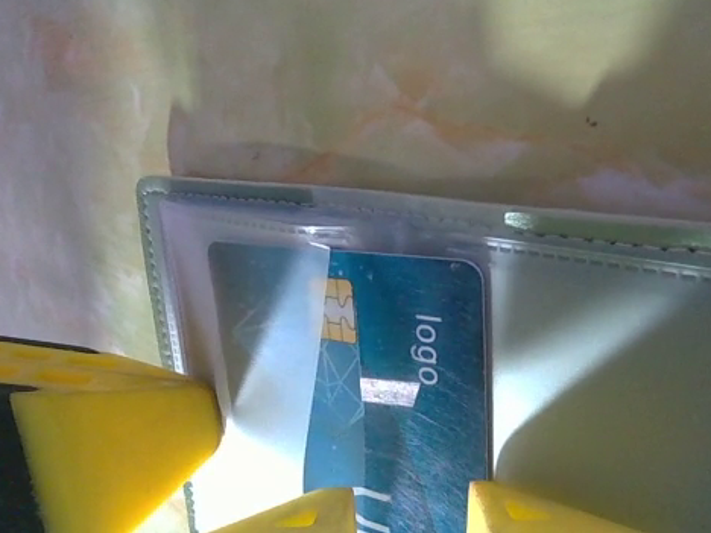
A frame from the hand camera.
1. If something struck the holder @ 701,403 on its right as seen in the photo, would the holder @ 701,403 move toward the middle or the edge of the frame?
the middle
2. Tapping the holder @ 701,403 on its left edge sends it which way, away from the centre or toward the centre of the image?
away from the centre
